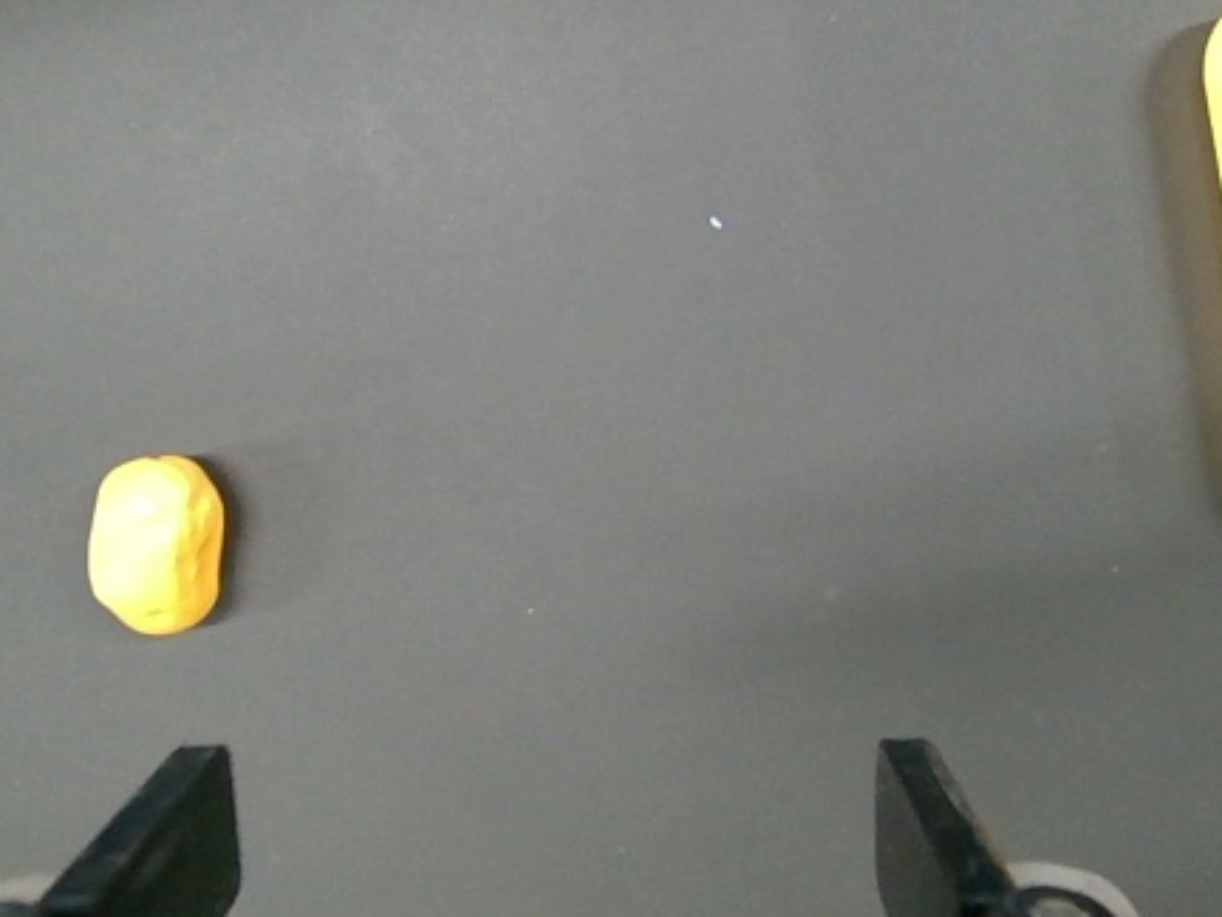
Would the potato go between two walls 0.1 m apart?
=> yep
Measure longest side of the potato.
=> 0.092 m
